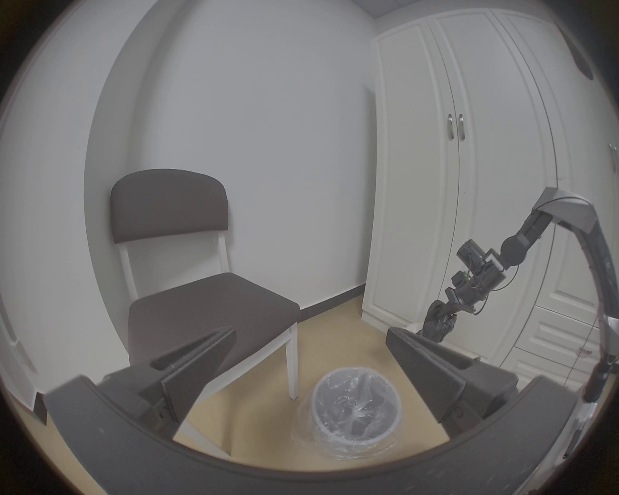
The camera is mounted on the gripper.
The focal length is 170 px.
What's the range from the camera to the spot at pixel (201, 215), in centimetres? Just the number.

48.7

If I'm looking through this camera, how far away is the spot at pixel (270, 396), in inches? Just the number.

19.7

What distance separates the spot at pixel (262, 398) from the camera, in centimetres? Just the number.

48.7

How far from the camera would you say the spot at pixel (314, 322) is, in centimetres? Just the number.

98.8

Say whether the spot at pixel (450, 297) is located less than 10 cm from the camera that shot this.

no

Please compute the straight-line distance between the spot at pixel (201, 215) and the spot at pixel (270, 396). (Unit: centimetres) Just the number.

70.8

